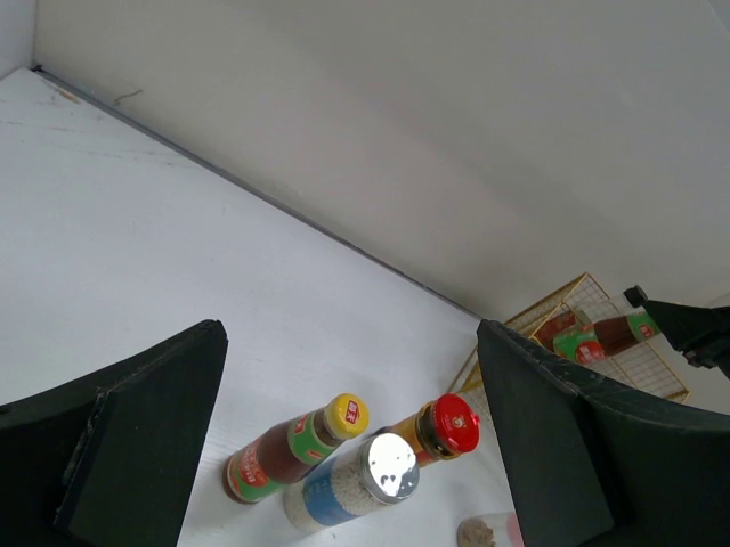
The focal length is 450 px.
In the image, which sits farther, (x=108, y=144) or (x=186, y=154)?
(x=186, y=154)

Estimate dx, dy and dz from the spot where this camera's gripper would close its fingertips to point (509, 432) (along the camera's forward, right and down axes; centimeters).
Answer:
(-3.3, 4.3, 2.4)

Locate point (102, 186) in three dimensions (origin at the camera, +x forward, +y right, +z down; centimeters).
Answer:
(52.9, -31.8, -11.2)

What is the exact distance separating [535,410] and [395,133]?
0.59 m

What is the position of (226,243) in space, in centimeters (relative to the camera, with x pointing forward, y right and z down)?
(60.1, -19.1, -5.0)

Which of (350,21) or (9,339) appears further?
(350,21)

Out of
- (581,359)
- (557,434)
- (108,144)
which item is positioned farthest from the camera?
(581,359)

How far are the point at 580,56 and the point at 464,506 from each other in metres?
0.61

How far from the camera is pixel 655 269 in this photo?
2.763 ft

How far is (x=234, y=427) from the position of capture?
469 mm

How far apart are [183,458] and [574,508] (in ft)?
0.30

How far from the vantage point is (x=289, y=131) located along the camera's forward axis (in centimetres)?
63.9

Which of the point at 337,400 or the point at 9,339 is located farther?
the point at 9,339

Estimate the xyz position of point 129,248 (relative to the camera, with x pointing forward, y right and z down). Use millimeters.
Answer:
(507, -273, -35)

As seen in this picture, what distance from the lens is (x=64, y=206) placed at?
1.592 feet

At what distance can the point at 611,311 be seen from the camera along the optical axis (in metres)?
0.69

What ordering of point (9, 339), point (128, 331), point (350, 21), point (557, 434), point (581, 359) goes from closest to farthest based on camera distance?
point (557, 434)
point (9, 339)
point (128, 331)
point (350, 21)
point (581, 359)

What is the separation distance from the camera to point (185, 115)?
62.3cm

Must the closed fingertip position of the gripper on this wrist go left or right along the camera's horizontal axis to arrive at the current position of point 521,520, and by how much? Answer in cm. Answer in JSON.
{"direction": "right", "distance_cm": 4.4}

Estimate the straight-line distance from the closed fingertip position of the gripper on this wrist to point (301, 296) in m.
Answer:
0.49

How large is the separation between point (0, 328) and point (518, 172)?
66.4 cm

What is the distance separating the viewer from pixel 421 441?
488 mm

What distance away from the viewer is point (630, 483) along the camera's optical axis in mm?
64

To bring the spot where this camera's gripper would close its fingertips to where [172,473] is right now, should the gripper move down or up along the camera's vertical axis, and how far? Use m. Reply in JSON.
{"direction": "down", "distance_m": 0.031}

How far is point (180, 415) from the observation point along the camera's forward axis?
4.43 inches

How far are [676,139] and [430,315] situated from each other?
0.46 m

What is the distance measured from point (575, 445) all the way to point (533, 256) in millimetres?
790
